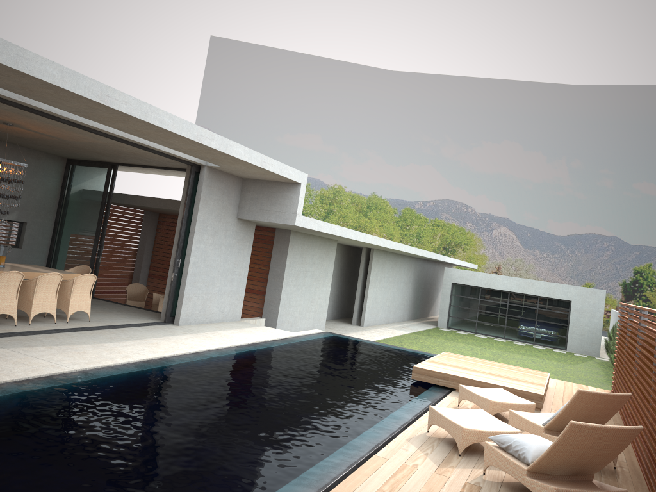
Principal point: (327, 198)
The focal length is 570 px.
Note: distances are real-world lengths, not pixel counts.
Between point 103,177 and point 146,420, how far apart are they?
9.44m

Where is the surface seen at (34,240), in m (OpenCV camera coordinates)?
(-7.07, 1.01, 13.62)

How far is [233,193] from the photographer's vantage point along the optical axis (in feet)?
41.4

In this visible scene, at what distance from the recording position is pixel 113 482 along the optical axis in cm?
404

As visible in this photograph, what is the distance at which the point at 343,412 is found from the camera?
22.1ft

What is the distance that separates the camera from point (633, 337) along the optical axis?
325 inches

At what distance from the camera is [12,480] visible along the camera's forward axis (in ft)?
12.6

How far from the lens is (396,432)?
6238 millimetres

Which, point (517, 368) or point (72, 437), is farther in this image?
point (517, 368)

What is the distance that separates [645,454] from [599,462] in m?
1.87

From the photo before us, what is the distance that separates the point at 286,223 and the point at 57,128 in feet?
16.0

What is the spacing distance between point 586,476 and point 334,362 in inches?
214

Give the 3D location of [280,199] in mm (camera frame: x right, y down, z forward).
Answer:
(-1034, 23, 12426)

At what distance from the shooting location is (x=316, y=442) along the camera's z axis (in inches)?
218

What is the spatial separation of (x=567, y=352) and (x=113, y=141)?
20.8 metres

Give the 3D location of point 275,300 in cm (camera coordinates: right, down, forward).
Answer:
(-142, 274, 1517)

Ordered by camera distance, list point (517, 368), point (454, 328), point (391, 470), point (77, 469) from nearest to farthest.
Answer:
point (77, 469) → point (391, 470) → point (517, 368) → point (454, 328)

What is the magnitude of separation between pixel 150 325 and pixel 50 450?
21.4 feet

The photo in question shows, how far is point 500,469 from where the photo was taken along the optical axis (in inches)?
200

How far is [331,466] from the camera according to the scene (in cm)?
496

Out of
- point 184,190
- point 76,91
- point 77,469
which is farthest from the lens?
point 184,190

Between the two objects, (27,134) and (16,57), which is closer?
(16,57)

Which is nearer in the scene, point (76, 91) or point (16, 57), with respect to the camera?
point (16, 57)
